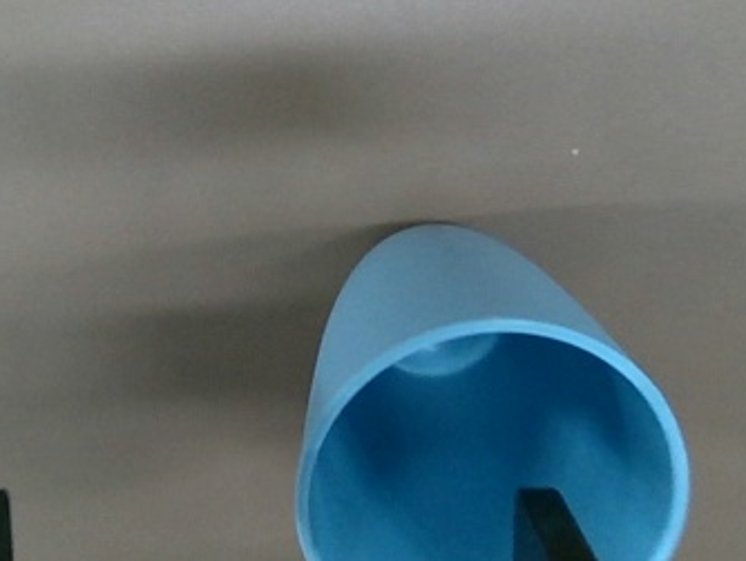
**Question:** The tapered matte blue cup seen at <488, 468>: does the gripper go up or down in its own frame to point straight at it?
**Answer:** down

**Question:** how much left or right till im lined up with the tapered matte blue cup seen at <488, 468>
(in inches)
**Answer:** right 2.3 in

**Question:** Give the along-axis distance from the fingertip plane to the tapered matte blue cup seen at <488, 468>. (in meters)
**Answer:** around 0.078 m

